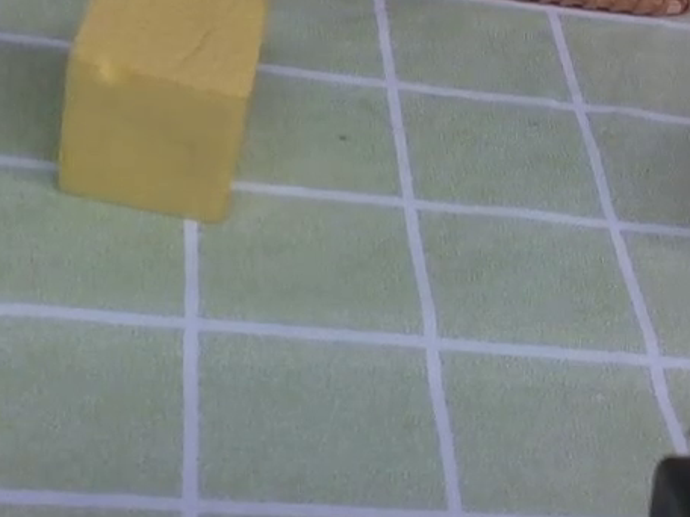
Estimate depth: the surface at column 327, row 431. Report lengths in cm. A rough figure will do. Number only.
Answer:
26
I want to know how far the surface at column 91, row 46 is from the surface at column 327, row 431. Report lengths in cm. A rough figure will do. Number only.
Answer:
9
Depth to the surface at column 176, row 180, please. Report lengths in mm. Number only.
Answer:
272
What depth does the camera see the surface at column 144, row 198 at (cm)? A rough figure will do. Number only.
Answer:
28
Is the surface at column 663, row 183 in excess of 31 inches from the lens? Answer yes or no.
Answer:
no
